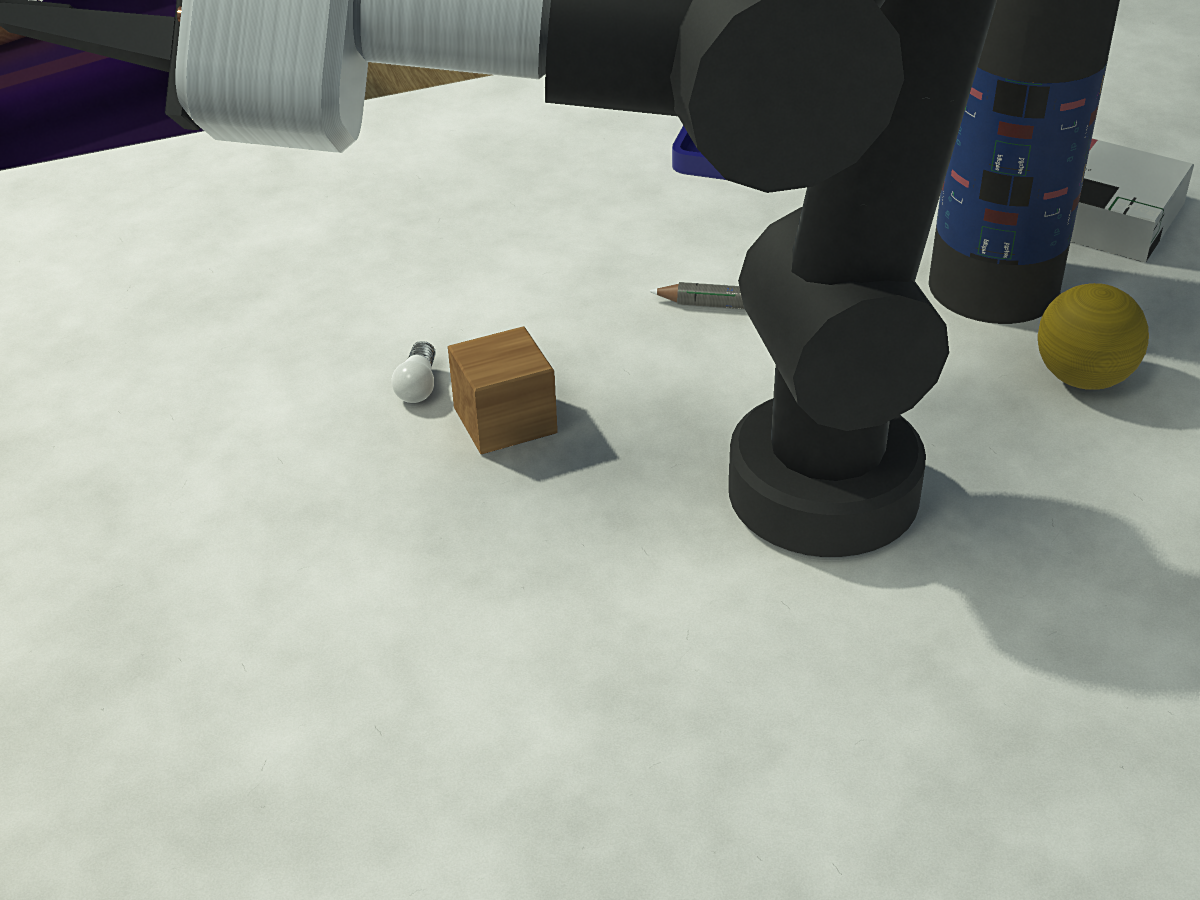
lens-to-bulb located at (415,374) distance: 824mm
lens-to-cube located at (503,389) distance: 783mm
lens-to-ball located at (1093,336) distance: 797mm
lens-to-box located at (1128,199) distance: 929mm
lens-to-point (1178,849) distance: 609mm
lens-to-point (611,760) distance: 649mm
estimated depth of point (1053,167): 820mm
